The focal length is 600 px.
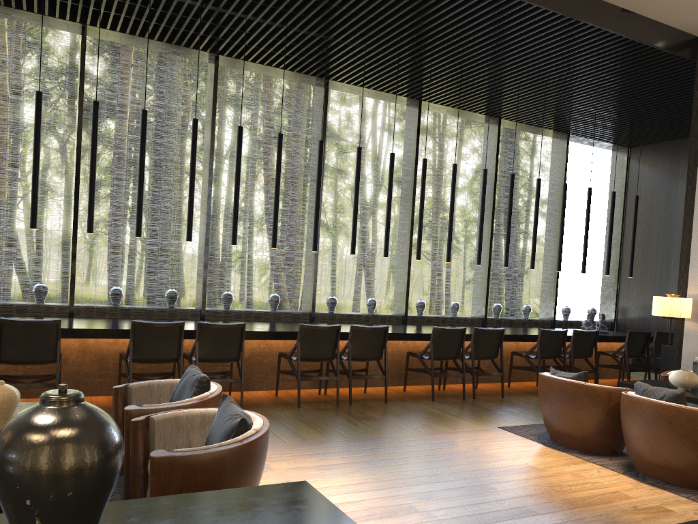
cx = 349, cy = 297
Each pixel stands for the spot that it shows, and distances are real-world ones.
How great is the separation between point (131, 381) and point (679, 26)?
260 inches

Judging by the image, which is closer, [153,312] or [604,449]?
[604,449]

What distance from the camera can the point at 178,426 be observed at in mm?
3141

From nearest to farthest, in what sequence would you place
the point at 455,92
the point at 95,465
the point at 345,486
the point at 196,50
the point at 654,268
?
1. the point at 95,465
2. the point at 345,486
3. the point at 196,50
4. the point at 455,92
5. the point at 654,268

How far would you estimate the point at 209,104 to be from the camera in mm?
7471

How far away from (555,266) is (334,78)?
4923mm

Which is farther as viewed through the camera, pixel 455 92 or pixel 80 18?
pixel 455 92

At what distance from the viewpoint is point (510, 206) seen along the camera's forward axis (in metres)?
8.16

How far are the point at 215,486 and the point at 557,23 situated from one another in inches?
220

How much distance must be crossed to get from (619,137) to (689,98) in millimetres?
2180

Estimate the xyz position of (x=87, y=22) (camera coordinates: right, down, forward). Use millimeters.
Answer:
(-2878, -3031, 6643)

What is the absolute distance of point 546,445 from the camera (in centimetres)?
512

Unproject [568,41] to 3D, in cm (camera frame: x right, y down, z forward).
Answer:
(233, -271, 641)

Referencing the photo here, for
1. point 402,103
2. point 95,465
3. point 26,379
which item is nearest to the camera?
point 95,465

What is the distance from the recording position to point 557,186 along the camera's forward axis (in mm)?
10310

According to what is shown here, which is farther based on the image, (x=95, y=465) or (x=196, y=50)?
(x=196, y=50)

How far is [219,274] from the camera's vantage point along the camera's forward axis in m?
20.8

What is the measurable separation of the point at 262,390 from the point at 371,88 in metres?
4.45

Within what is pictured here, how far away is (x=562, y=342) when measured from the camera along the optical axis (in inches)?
303

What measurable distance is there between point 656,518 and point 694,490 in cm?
78

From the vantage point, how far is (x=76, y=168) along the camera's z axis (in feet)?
22.2

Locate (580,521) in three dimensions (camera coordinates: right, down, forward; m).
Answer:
(1.34, 1.30, 3.50)

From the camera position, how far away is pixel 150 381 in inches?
154
